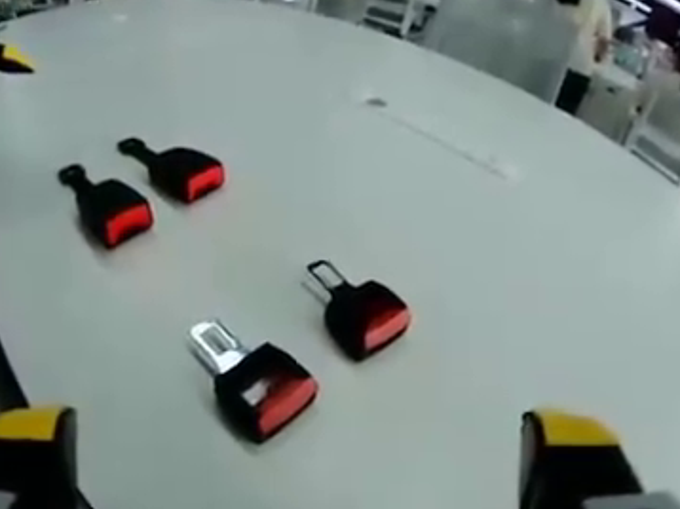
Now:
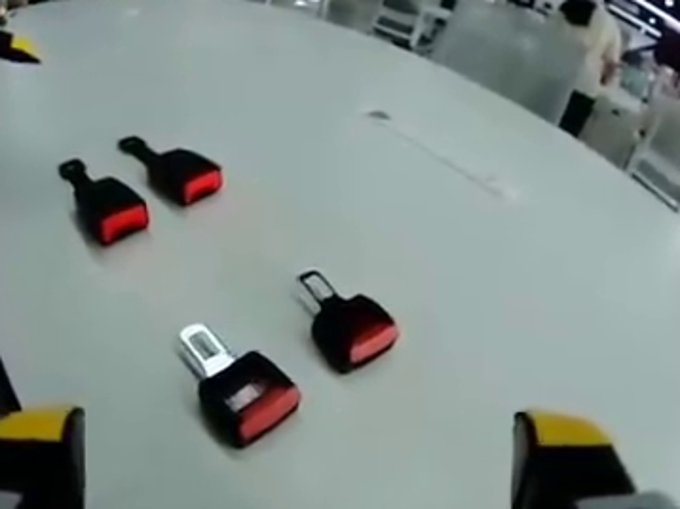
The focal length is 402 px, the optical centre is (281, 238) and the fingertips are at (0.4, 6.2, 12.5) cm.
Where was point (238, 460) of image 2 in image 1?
[256, 455]
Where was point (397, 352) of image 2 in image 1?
[411, 336]
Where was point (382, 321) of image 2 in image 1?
[394, 306]
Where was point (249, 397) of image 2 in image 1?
[265, 391]
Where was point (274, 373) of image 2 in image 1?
[289, 364]
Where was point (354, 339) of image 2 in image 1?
[367, 325]
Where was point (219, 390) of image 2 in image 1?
[235, 385]
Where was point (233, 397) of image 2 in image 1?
[249, 391]
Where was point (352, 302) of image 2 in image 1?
[363, 289]
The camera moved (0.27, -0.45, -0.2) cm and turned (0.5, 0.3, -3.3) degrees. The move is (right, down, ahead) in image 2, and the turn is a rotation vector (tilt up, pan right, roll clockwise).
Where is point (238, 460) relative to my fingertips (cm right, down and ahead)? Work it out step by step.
Same point in image 1: (256, 455)
Lens distortion: too large to triangulate
Depth ~ 20.9 cm
Right of the camera ~ -2.5 cm
Down from the camera ~ 13.0 cm
From the fingertips = (right, down, depth) - fingertips = (-2.5, 13.0, 20.9) - (0.4, 6.2, 12.5) = (-2.9, 6.8, 8.4) cm
Between the fingers? no
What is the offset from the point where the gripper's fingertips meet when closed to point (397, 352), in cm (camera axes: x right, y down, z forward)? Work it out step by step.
Same point in image 1: (411, 336)
Lens distortion: small
Corrected for the turn = (411, 336) rotated by (-0.5, -0.3, 3.3) degrees = (403, 347)
Shift in x = 403 - 397 = 6 px, too small to triangulate
Depth ~ 28.5 cm
Right of the camera ~ 8.8 cm
Down from the camera ~ 8.6 cm
From the fingertips = (right, down, depth) - fingertips = (8.8, 8.6, 28.5) - (0.4, 6.2, 12.5) = (8.4, 2.4, 16.0) cm
Between the fingers? no
